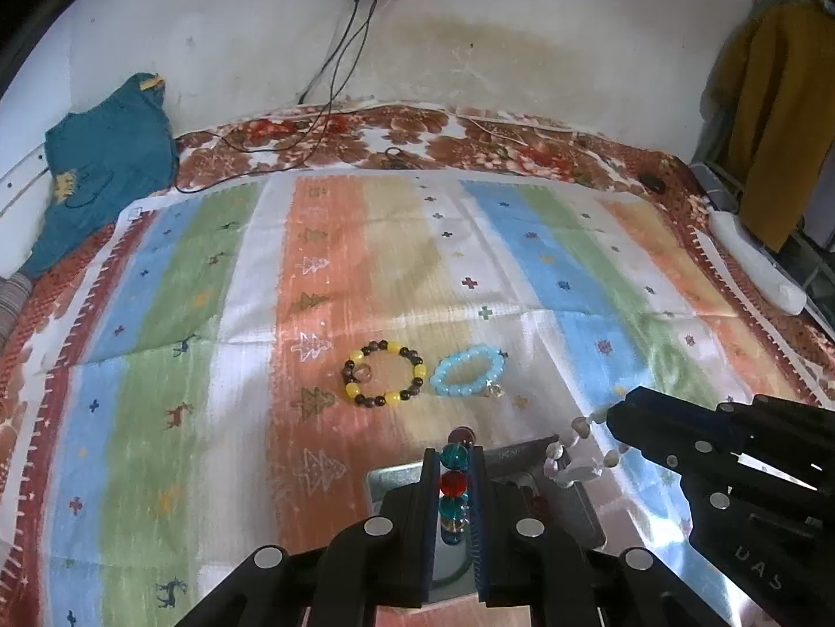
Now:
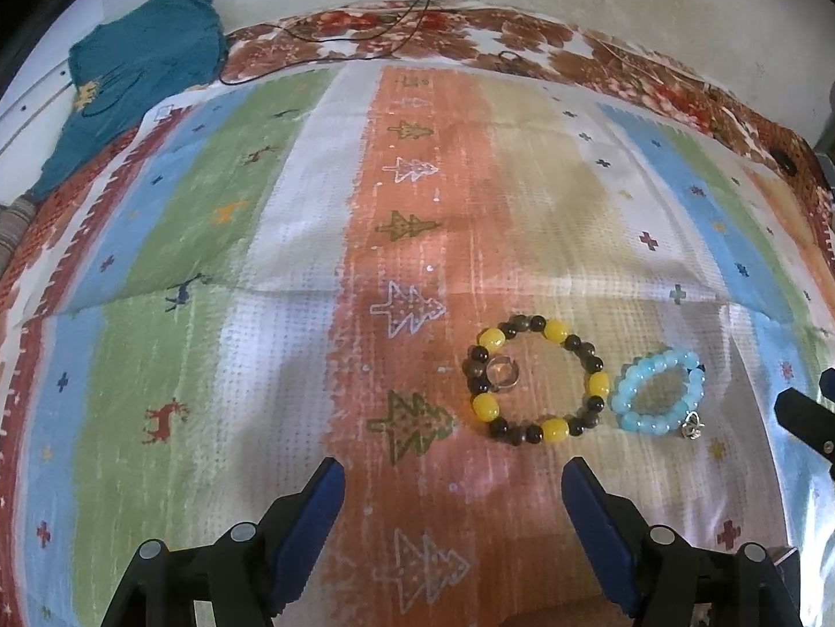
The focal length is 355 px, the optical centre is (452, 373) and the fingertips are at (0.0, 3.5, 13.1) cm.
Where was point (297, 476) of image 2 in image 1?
[254, 432]
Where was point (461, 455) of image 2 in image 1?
[339, 414]
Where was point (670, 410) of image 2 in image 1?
[474, 381]
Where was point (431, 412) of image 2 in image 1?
[323, 394]
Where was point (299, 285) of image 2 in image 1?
[251, 338]
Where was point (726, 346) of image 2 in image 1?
[528, 338]
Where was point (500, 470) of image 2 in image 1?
[362, 420]
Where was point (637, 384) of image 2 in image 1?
[447, 369]
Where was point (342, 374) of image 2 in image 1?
[277, 382]
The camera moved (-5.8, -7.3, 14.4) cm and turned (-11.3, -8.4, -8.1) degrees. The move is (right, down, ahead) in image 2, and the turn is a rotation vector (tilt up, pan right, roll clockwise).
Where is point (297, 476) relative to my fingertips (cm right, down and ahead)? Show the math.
In image 1: (254, 432)
Lens distortion: noticeable, but triangulation still works here
Without the rotation = (254, 432) rotated by (11.3, 8.4, 8.1) degrees = (317, 337)
Disparity in y = 337 - 476 = -139 px
Pixels from centre = 337 - 373 = -36 px
Depth = (focal length × move down - pixels from centre × move ahead) / disparity = (355 × (-7.3) - (-36) × 14.4) / (-139) = (-2591.5 - (-518.4)) / (-139) = -2073.1 / (-139) = 14.9 cm
Right of the camera ≈ -7.2 cm
Down from the camera ≈ 4.8 cm
Offset = (right, down, depth) - fingertips = (-7.2, 4.8, 14.9) - (0.0, 3.5, 13.1) = (-7.2, 1.3, 1.8) cm
If I closed now, would that point be between the fingertips? no
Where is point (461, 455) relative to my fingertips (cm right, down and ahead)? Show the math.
In image 1: (339, 414)
Lens distortion: small
Without the rotation = (339, 414) rotated by (11.3, 8.4, 8.1) degrees = (394, 331)
Disparity in y = 331 - 455 = -124 px
Pixels from centre = 331 - 373 = -42 px
Depth = (focal length × move down - pixels from centre × move ahead) / disparity = (355 × (-7.3) - (-42) × 14.4) / (-124) = (-2591.5 - (-604.8)) / (-124) = -1986.7 / (-124) = 16.0 cm
Right of the camera = (x - centre x) × depth / focal length = (461 - 452) × 16.0 / 355 = 0.4 cm
Down from the camera = (y - centre y) × depth / focal length = (455 - 373) × 16.0 / 355 = 3.7 cm
Offset = (right, down, depth) - fingertips = (0.4, 3.7, 16.0) - (0.0, 3.5, 13.1) = (0.4, 0.2, 2.9) cm
If I closed now, would that point be between the fingertips? no
